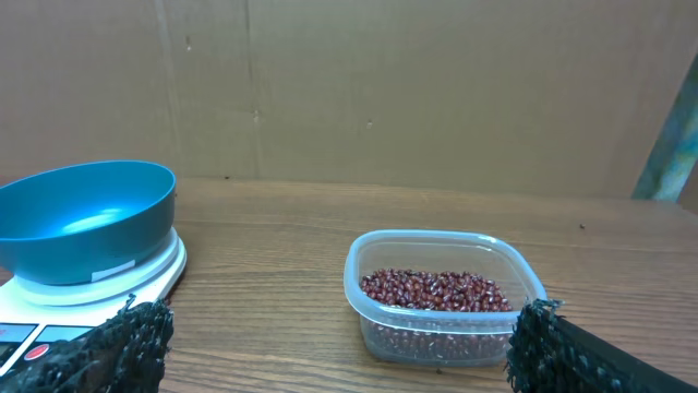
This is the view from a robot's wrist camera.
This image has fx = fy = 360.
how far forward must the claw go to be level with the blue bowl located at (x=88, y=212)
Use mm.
284
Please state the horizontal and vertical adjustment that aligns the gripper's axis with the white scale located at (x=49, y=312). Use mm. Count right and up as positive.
(-260, -150)
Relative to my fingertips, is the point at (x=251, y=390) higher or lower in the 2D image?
lower
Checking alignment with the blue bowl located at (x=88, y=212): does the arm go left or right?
left
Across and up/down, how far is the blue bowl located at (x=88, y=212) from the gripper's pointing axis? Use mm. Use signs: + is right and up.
(-297, -115)
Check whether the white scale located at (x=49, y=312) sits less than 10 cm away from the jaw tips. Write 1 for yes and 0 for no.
0
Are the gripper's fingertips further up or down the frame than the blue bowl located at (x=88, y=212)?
down
